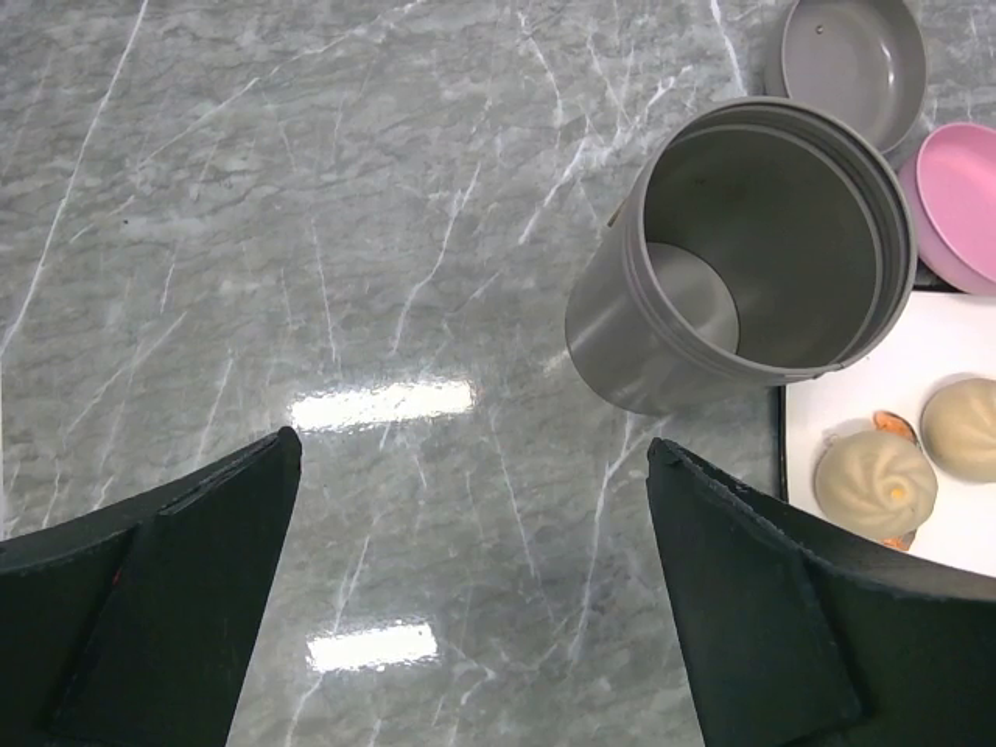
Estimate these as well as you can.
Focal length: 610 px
Which side of the fingers is the small pink dish located at (950, 179) on, and how far over? Answer in centimetres. Format: JSON Use signs: + is right. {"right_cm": 29.3}
Which side of the fingers is the grey round container located at (766, 187) on, and how far over? Answer in centimetres. Format: JSON Positive means right. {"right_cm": 12.6}
Which side of the fingers is the small grey dish located at (848, 58) on, and how far over? Answer in centimetres. Format: JSON Positive means right. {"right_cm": 23.3}
